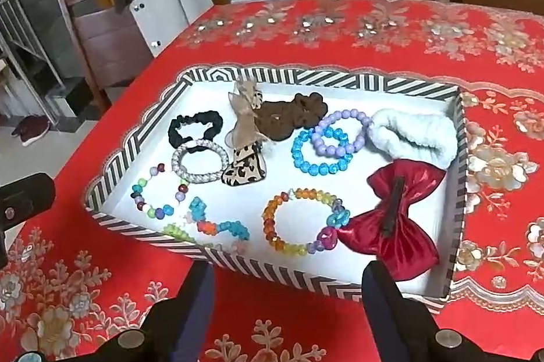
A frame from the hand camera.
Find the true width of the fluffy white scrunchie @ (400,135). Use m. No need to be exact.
Somewhere near 0.04 meters.
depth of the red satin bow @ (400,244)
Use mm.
257 millimeters or so.
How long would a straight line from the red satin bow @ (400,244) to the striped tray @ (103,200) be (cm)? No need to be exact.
Just about 29 centimeters.
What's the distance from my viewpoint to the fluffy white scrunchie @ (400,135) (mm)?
307 millimeters from the camera.
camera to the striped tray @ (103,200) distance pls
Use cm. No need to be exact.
Looks like 34 centimeters.
